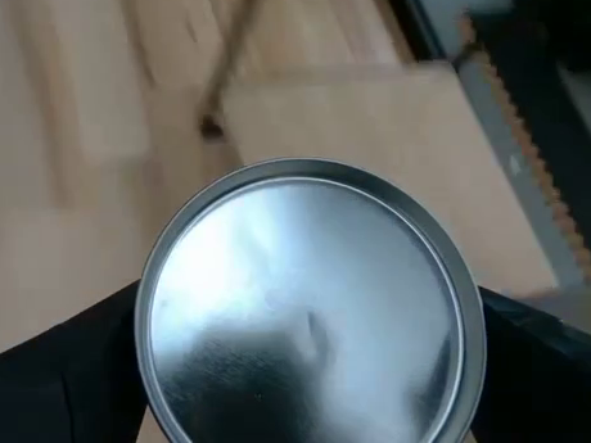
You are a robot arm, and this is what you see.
from the fingertips, is the can under 6 cm away
Yep
